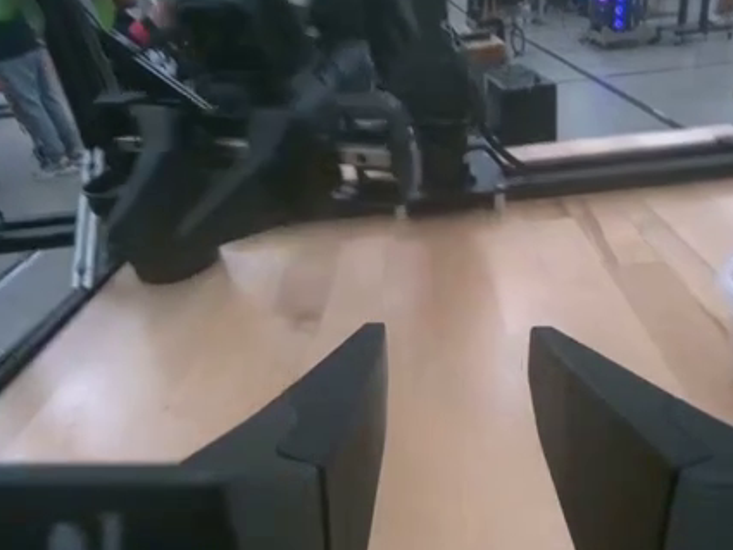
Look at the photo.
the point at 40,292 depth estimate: 259.0 cm
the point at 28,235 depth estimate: 69.1 cm
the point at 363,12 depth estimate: 34.7 cm
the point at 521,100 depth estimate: 230.1 cm
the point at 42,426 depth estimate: 39.8 cm
